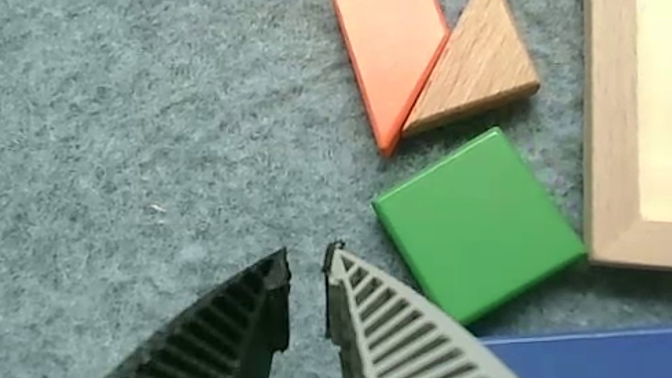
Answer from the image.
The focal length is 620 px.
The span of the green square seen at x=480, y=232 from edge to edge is 0.03 m.
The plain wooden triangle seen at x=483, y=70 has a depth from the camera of 0.15 m.
